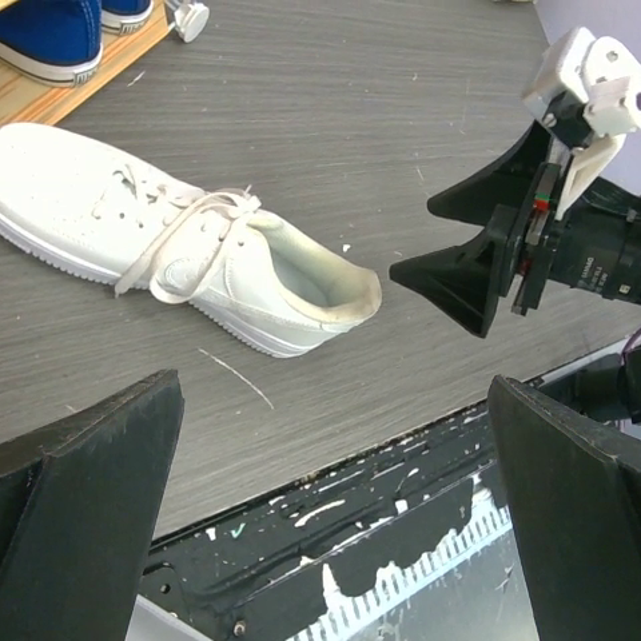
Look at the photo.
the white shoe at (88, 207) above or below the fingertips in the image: above
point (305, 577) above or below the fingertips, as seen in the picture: below
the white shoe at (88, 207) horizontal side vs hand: left
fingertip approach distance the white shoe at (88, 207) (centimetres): 18.4
